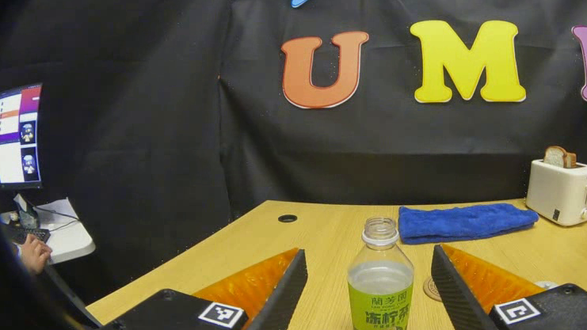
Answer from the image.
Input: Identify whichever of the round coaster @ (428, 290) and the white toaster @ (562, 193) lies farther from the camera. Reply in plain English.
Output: The white toaster, I'd say.
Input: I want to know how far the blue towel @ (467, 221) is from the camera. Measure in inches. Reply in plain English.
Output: Roughly 17.1 inches from the viewpoint.
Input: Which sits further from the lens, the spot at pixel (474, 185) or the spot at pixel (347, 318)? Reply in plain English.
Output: The spot at pixel (474, 185).
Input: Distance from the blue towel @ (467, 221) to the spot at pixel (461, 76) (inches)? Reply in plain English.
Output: Around 17.7 inches, point to point.
